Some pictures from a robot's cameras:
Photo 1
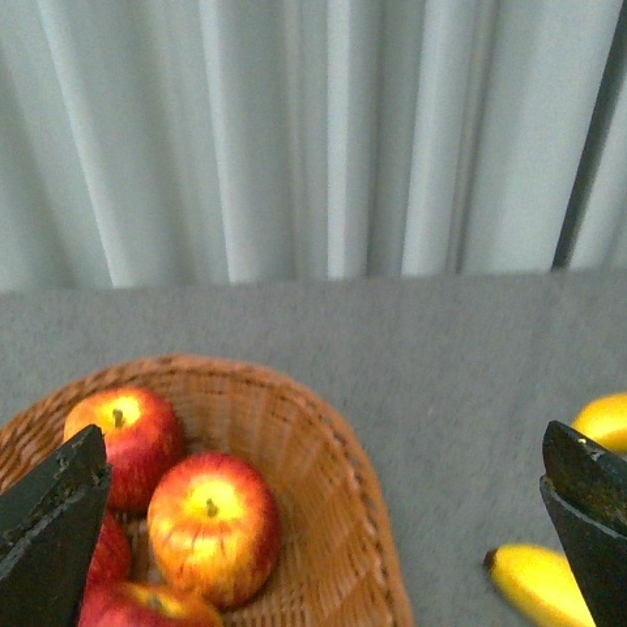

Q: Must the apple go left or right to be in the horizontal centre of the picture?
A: right
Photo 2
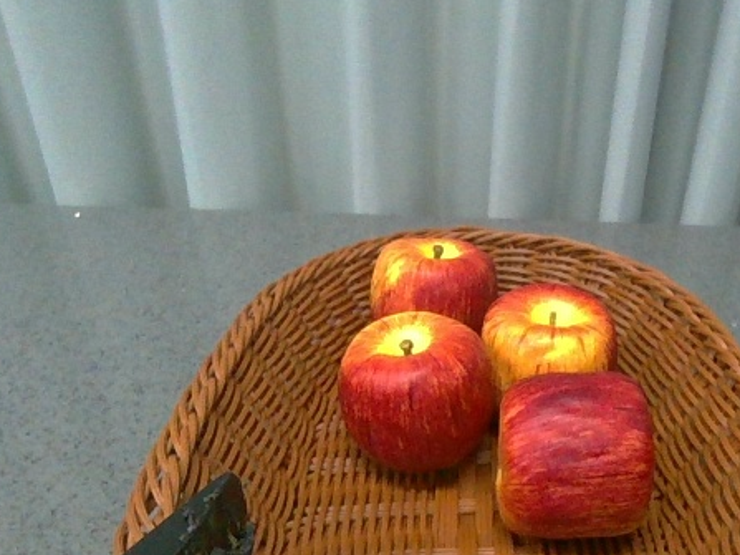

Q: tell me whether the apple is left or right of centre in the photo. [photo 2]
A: right
